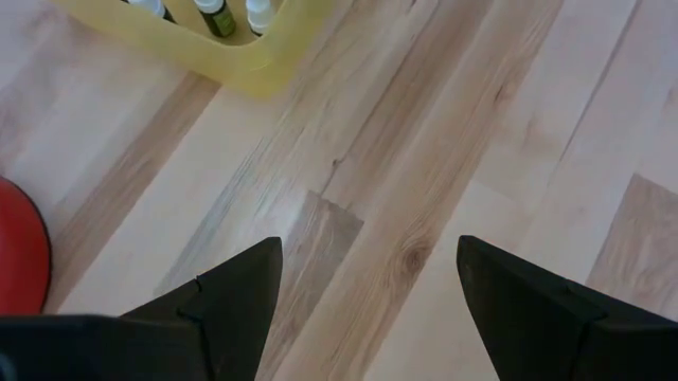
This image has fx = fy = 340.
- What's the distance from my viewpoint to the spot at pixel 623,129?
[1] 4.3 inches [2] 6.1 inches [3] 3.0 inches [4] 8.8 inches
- [4]
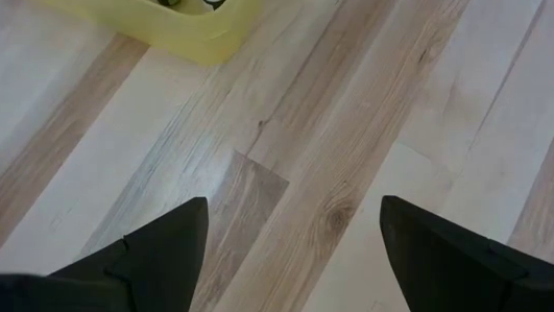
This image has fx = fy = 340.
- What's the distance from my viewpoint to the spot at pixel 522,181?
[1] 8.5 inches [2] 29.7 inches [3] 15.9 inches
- [1]
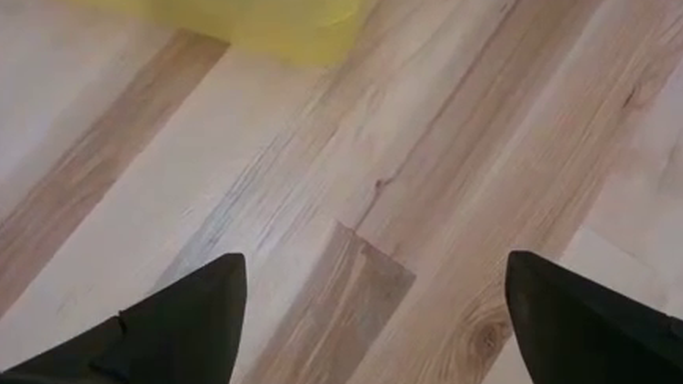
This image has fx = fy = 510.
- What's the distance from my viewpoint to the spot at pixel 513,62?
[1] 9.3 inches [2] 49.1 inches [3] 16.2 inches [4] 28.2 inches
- [1]
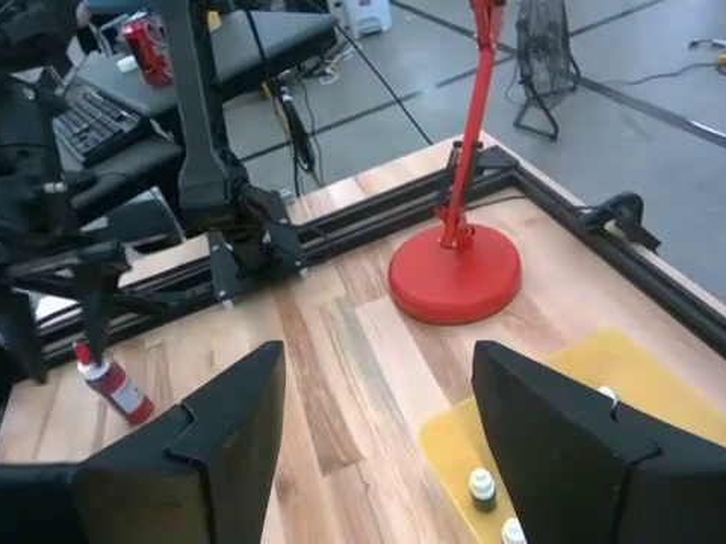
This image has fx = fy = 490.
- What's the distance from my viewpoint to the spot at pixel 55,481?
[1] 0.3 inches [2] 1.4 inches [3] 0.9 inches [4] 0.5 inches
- [2]
